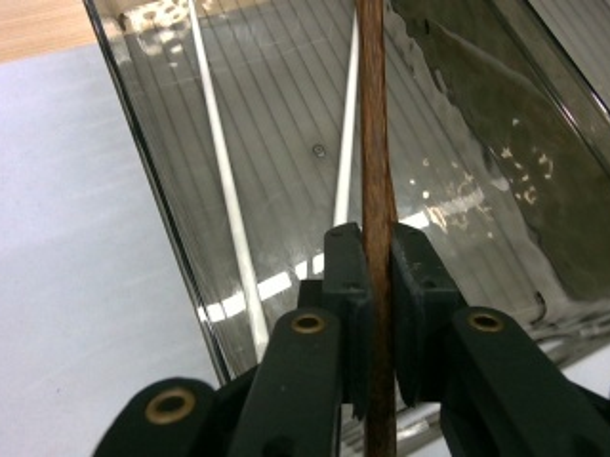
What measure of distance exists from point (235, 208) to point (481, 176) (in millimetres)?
133

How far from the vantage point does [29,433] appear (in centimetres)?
17.6

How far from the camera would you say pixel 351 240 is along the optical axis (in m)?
0.098

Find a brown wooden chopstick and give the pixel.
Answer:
(372, 143)

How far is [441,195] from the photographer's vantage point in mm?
219

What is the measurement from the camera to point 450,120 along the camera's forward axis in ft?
0.750

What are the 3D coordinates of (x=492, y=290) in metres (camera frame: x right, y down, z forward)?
(0.096, 0.032, 0.204)

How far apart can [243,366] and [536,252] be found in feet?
0.515

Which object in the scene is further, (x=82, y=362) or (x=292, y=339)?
(x=82, y=362)

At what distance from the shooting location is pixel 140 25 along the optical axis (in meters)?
0.245

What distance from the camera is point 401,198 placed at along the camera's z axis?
21.7 centimetres

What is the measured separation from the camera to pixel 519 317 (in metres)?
0.200

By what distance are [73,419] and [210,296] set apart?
2.88 inches

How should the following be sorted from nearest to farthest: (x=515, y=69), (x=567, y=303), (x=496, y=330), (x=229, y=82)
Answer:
(x=496, y=330) → (x=515, y=69) → (x=567, y=303) → (x=229, y=82)

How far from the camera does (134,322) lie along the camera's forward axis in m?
0.193

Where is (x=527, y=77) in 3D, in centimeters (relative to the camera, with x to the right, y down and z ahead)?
(9.7, -6.6, 17.2)

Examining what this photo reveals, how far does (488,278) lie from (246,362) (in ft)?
0.414

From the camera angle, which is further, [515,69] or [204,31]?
[204,31]
